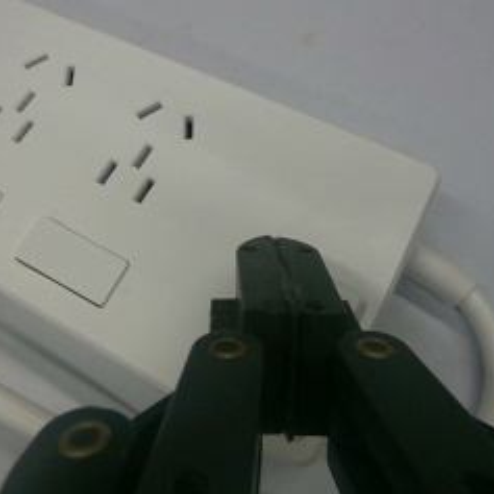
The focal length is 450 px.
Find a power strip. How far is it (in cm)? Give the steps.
Pixel: (51, 167)
Opposite edges: (24, 337), (140, 51)
Span in the image = sqrt((140 - 24)^2 + (337 - 51)^2) = 309 px
Actual span ≈ 9.6 cm
Depth = focal length * actual span / span in the image = 450 * 9.6 / 309 = 14.0 cm
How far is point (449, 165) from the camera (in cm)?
15.2
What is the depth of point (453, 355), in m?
0.130
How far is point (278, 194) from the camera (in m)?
0.124
